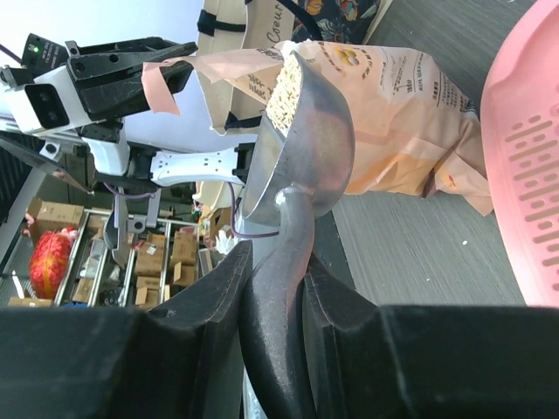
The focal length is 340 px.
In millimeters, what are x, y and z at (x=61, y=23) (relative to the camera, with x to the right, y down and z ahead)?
(-445, -377, 686)

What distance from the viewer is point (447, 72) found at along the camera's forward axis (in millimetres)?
394

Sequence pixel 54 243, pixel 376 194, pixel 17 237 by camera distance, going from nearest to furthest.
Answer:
pixel 376 194 → pixel 54 243 → pixel 17 237

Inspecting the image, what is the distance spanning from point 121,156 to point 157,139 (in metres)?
0.333

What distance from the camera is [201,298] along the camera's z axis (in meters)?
0.086

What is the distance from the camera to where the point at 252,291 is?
103 millimetres

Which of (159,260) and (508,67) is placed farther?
(159,260)

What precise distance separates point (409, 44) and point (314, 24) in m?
0.136

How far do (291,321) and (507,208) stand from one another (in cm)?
17.5

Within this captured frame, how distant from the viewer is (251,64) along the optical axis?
0.895ft

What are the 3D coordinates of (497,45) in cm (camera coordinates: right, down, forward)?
(21.6, -16.3, 33.7)

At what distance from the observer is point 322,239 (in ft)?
2.033

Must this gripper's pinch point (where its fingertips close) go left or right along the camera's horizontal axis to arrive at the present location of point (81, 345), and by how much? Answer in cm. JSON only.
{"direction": "left", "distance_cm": 1.6}

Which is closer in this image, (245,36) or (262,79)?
(262,79)

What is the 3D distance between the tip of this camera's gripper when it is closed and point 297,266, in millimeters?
39

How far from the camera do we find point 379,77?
0.278 metres

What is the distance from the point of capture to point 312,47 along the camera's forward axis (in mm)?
263

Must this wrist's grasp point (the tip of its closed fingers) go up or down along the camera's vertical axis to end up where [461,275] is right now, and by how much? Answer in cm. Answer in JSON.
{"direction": "down", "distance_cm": 4.8}

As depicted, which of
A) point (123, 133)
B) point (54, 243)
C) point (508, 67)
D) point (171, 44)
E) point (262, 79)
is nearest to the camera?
point (508, 67)

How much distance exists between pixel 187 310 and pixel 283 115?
0.108 meters

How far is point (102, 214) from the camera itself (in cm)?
408.9

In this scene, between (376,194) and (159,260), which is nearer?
(376,194)

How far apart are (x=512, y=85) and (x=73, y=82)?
36.9 cm

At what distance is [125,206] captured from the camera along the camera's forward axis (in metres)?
0.814

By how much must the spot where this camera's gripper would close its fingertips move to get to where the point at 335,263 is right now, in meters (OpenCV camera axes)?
(0.094, 0.071, 0.417)

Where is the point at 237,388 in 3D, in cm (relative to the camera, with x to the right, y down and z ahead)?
(-1.3, 5.5, 10.5)

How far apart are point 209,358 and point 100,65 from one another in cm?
35.0
